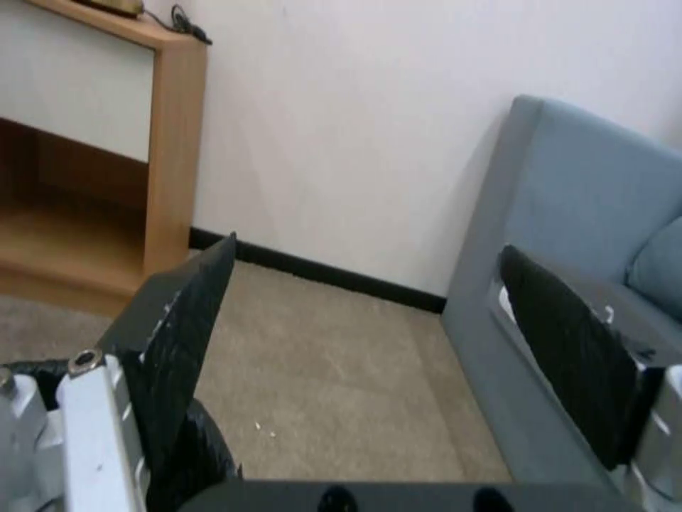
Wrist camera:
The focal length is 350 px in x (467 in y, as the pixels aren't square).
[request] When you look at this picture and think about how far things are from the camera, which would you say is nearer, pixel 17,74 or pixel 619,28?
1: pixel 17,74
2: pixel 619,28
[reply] 1
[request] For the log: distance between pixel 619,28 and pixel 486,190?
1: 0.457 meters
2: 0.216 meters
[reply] 1
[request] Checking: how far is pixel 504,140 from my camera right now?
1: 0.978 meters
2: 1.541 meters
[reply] 1
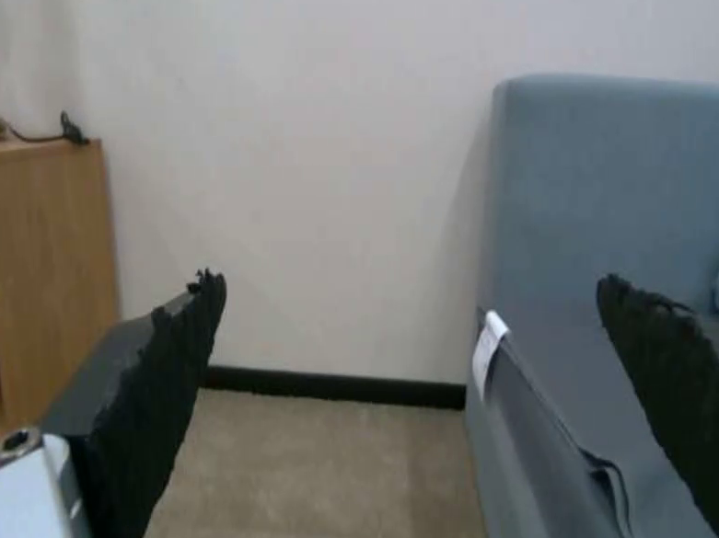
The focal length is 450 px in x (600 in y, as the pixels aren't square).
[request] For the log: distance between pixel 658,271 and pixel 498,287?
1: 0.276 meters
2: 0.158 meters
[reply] 1
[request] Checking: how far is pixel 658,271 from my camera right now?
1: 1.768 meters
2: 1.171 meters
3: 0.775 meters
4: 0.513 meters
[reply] 3
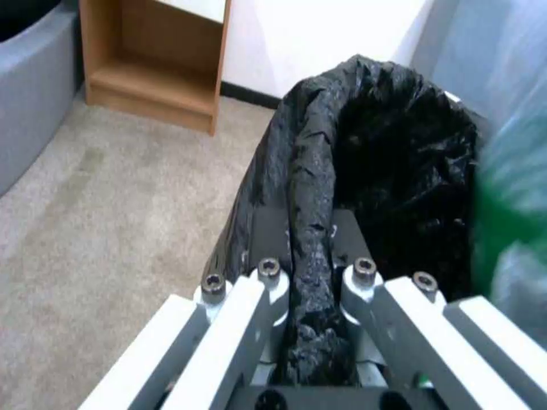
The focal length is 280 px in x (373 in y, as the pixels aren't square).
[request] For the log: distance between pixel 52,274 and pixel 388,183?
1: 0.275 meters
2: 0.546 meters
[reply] 2
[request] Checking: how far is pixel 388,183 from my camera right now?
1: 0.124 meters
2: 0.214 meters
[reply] 2
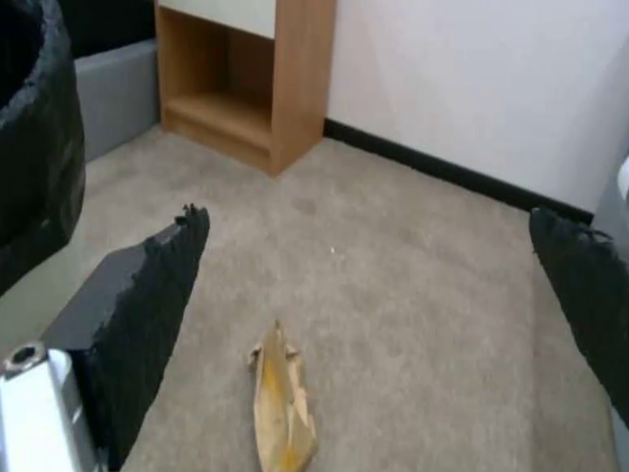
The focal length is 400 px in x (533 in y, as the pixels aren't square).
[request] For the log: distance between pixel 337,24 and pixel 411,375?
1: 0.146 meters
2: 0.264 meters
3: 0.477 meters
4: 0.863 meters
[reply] 4
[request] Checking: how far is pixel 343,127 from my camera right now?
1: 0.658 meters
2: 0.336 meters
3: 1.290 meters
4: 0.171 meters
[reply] 3
